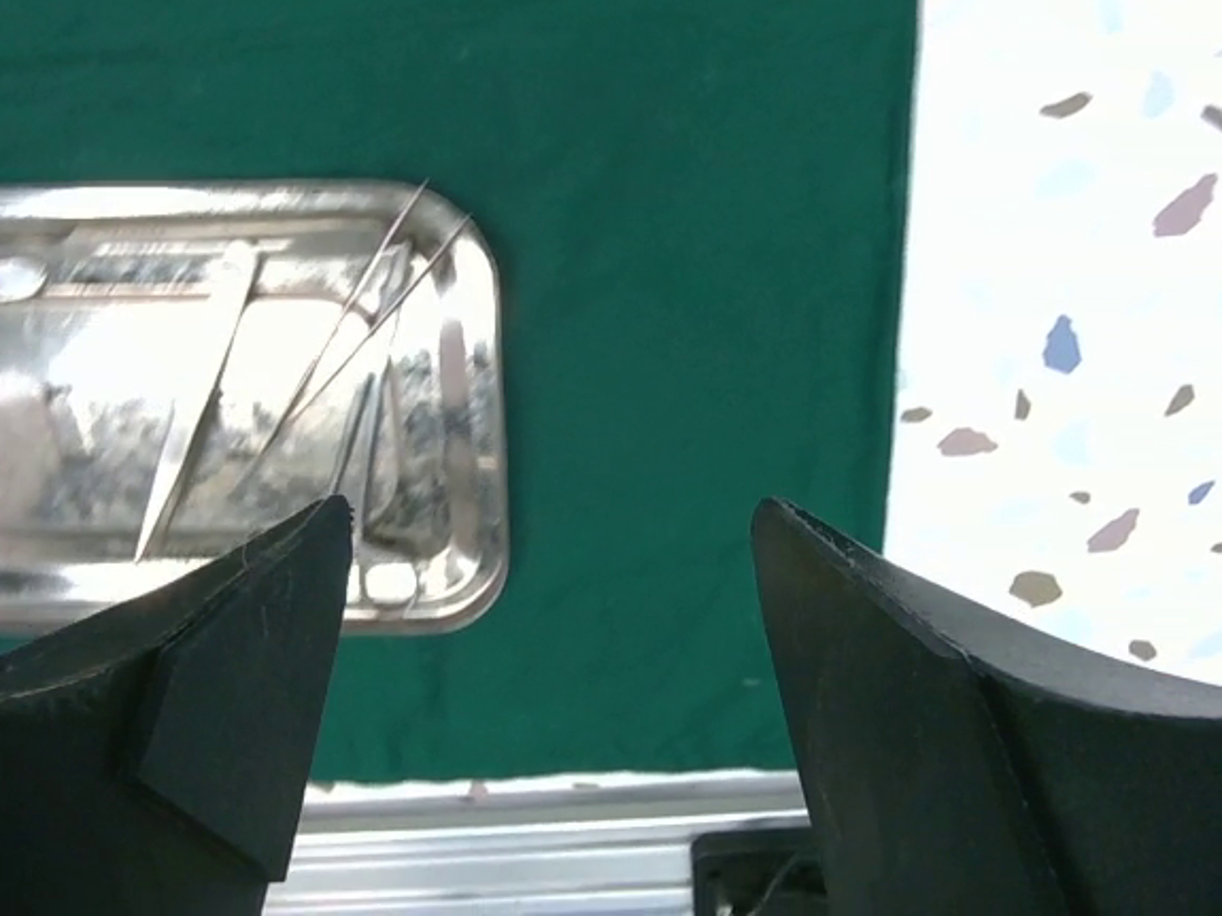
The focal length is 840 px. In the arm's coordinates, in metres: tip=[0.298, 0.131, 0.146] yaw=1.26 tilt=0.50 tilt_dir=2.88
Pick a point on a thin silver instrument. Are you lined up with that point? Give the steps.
Thin silver instrument: pixel (236, 268)
Going straight down, the gripper lands at: (566, 323)
Error right in the picture: about -0.106 m
Error up in the picture: about 0.019 m
Picture right, in the arm's axes = (cos(yaw), sin(yaw)) = (cos(1.26), sin(1.26)) = (0.306, 0.952)
Picture up, in the arm's axes = (-sin(yaw), cos(yaw)) = (-0.952, 0.306)
Move = error right * picture right + error up * picture up = -0.106 * (0.306, 0.952) + 0.019 * (-0.952, 0.306) = (-0.051, -0.095) m
Target = tip + move = (0.298, 0.131) + (-0.051, -0.095) = (0.247, 0.036) m
Length of the move = sqrt((-0.051)^2 + (-0.095)^2) = 0.108 m
Lined up (within 0.02 m)? 0.108 >= 0.02, so no
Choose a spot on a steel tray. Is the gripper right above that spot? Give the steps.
Steel tray: pixel (15, 417)
Going straight down, the gripper lands at: (566, 323)
Error right in the picture: about -0.193 m
Error up in the picture: about -0.034 m
Picture right, in the arm's axes = (cos(yaw), sin(yaw)) = (cos(1.26), sin(1.26)) = (0.306, 0.952)
Picture up, in the arm's axes = (-sin(yaw), cos(yaw)) = (-0.952, 0.306)
Move = error right * picture right + error up * picture up = -0.193 * (0.306, 0.952) + (-0.034) * (-0.952, 0.306) = (-0.027, -0.194) m
Target = tip + move = (0.298, 0.131) + (-0.027, -0.194) = (0.271, -0.063) m
Length of the move = sqrt((-0.027)^2 + (-0.194)^2) = 0.196 m
Lined up (within 0.02 m)? 0.196 >= 0.02, so no
